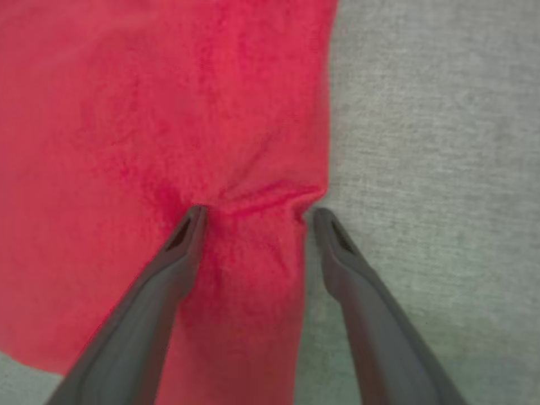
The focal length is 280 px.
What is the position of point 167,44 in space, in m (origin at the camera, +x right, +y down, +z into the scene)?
(-0.040, -0.062, 0.105)

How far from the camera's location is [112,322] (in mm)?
61

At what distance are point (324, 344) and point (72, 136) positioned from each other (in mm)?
131

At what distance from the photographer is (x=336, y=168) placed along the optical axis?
0.097 meters

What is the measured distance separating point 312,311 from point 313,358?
0.017 m

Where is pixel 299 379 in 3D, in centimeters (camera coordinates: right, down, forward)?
(1.1, 6.6, 10.2)

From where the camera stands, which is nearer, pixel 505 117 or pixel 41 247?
pixel 505 117

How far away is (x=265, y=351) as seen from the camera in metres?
0.103

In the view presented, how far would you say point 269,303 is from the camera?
3.98 inches

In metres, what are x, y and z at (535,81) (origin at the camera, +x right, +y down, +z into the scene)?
(0.088, -0.040, 0.089)

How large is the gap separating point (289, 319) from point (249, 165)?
0.191 ft

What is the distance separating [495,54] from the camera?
91 mm

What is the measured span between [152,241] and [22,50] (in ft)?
0.350

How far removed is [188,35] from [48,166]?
8.2 cm

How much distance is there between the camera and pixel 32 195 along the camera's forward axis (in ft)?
0.382

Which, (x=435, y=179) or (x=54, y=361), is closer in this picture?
(x=435, y=179)

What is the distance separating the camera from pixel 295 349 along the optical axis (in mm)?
102

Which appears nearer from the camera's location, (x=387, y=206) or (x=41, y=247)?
(x=387, y=206)

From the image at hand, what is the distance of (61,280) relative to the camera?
114 mm

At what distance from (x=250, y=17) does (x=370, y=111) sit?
56 mm

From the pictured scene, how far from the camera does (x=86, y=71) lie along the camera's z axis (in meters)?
0.111
